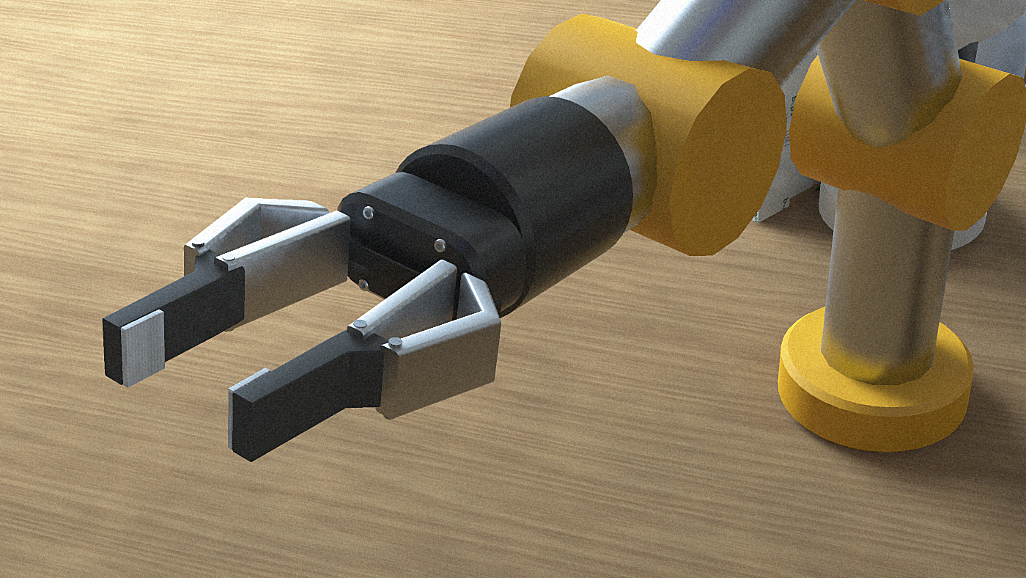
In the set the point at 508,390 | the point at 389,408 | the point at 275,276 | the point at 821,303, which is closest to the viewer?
the point at 389,408

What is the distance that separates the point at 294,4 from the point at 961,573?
0.943 m

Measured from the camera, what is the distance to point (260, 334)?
3.149 feet

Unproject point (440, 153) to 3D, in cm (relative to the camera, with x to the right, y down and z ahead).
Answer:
(-2.8, -5.2, 53.0)

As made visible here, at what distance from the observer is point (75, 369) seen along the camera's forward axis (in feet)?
3.068

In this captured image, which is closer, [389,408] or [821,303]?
[389,408]

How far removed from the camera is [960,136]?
0.709m

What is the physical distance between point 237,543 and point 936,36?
0.467m

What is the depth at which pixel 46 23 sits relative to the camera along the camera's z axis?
1421mm

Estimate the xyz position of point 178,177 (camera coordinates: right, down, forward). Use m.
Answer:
(-0.276, -0.092, 1.146)

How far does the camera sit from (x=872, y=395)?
824mm

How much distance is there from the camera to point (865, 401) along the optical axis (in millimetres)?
820

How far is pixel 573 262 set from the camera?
555 millimetres

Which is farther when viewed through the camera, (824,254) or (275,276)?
(824,254)

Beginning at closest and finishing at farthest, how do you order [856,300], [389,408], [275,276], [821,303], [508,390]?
[389,408] → [275,276] → [856,300] → [508,390] → [821,303]

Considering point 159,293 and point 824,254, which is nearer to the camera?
point 159,293

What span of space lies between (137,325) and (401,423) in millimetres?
439

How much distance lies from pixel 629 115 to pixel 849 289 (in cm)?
27.4

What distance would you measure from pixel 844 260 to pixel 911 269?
0.039 metres

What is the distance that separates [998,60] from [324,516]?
0.704 m

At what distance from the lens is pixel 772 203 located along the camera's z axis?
3.455 ft

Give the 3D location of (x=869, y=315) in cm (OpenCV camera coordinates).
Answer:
(20.7, 1.6, 80.8)

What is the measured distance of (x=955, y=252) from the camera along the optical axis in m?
1.009
